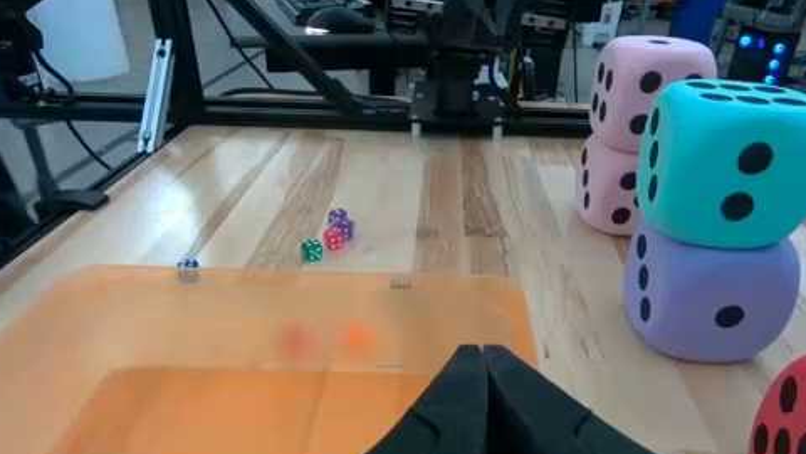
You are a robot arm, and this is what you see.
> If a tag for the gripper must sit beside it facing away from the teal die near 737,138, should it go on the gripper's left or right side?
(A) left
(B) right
A
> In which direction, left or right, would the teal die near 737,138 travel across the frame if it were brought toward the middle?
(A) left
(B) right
A
